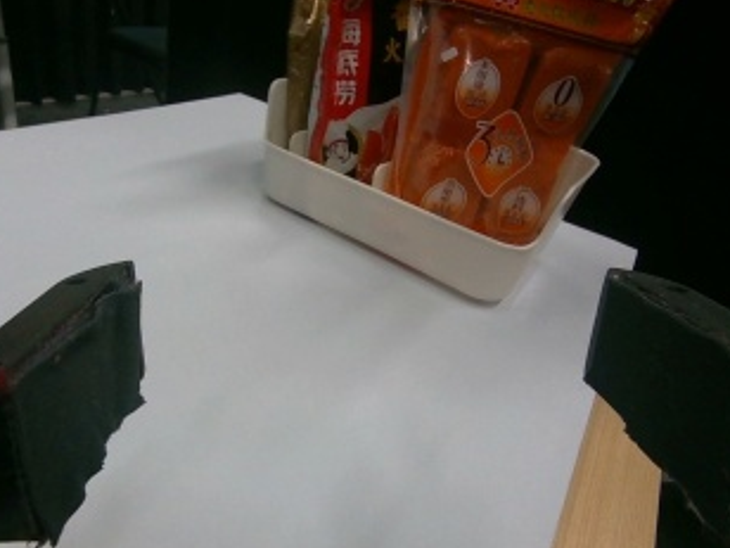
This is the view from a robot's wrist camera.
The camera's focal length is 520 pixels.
Q: How far does the camera sit from the bin at (x=373, y=214), in centimeters?
A: 37.3cm
Q: How far does the camera sit from the orange packet at (x=503, y=119), in centimeters?
A: 32.9cm
Q: How far does the camera sit from the red-and-white packet at (x=342, y=72), in centimeters?
A: 36.2cm
Q: How far does the camera sit from pixel (x=15, y=437), in centimeters?
A: 5.7cm
Q: How far does the camera sit from pixel (x=603, y=470), in centimeters?
A: 29.2cm
